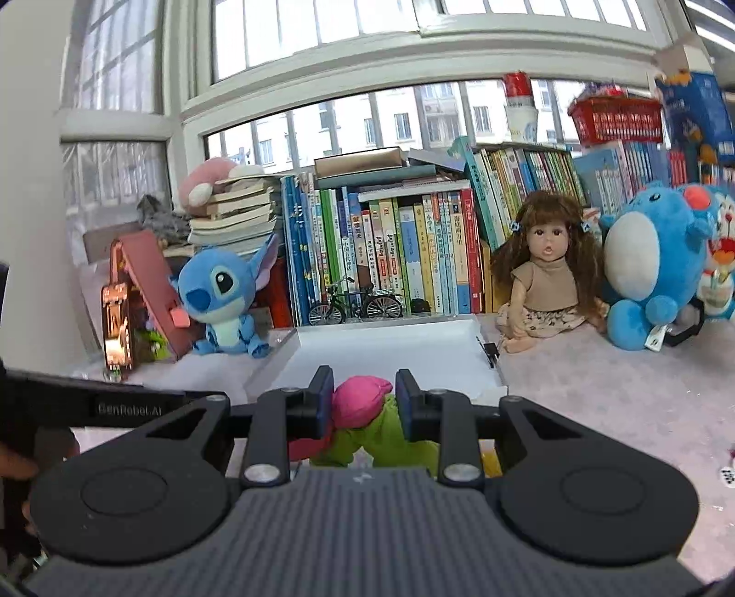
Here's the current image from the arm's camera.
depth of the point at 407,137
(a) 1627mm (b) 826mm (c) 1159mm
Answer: (b) 826mm
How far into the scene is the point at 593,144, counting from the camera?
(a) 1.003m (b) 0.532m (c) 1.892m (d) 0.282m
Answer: (b) 0.532m
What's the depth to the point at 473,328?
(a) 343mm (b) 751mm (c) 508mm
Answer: (c) 508mm
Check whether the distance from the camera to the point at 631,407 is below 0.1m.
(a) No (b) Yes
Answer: (a) No
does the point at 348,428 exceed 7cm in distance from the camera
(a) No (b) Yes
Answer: (b) Yes
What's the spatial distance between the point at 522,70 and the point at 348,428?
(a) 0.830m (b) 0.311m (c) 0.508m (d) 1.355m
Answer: (a) 0.830m
